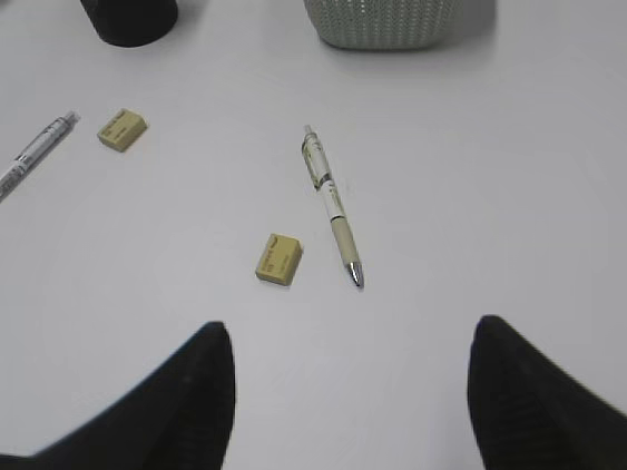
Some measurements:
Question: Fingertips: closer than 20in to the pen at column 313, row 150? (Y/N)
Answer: Y

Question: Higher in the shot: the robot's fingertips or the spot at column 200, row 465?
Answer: the robot's fingertips

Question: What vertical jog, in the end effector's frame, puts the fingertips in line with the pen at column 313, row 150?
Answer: 1.3in down

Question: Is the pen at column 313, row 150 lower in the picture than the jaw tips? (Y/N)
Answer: N

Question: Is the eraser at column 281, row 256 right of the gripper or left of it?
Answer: left

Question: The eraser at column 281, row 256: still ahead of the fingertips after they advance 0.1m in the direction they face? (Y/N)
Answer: Y

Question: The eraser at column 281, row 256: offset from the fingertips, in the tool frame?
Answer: 1.8in left, then 3.4in down, then 9.3in forward

